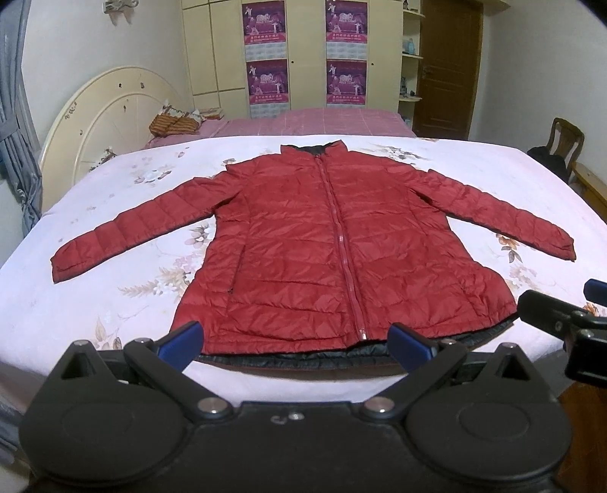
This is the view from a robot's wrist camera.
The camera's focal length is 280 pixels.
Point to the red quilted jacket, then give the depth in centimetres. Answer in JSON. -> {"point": [311, 243], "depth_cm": 45}
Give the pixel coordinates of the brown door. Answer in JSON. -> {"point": [448, 68]}
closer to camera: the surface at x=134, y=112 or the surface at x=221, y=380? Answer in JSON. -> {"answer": "surface at x=221, y=380"}
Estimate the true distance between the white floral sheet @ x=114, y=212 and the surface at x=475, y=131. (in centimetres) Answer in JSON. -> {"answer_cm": 384}
